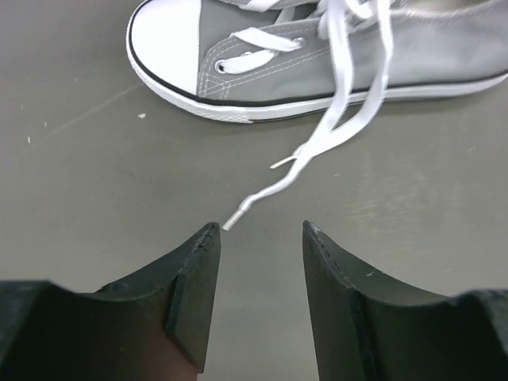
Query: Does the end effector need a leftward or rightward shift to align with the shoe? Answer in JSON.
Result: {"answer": "left"}
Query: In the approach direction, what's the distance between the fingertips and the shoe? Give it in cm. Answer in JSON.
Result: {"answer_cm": 10.1}
